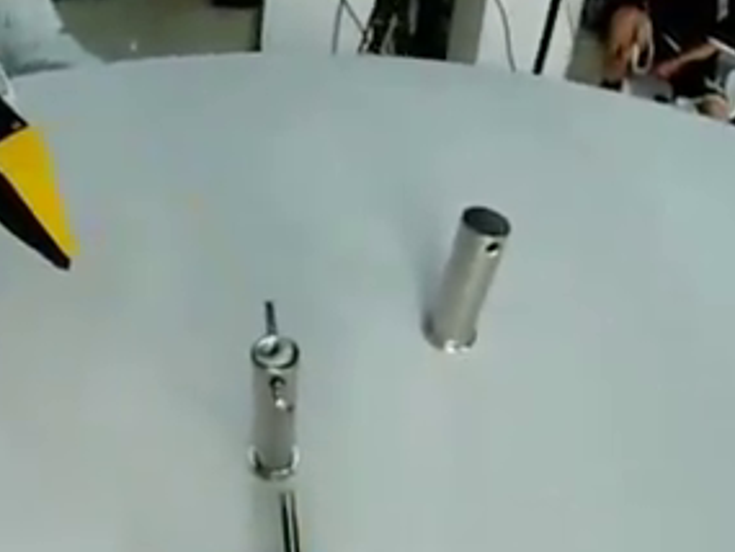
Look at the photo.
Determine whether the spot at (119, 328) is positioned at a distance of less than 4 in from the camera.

No.

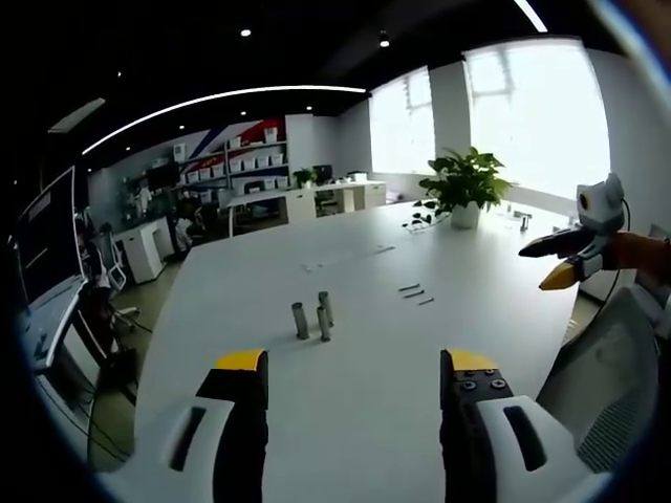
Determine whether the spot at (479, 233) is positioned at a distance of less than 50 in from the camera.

Yes.

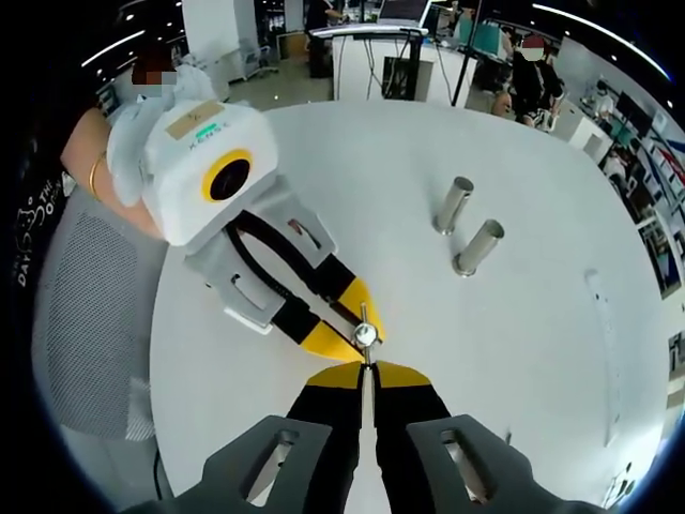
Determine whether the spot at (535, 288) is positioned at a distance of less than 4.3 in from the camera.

No.

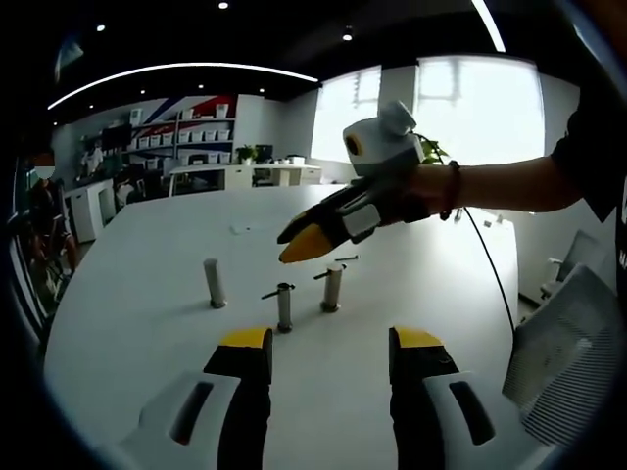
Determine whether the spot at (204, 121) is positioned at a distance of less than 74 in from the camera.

No.

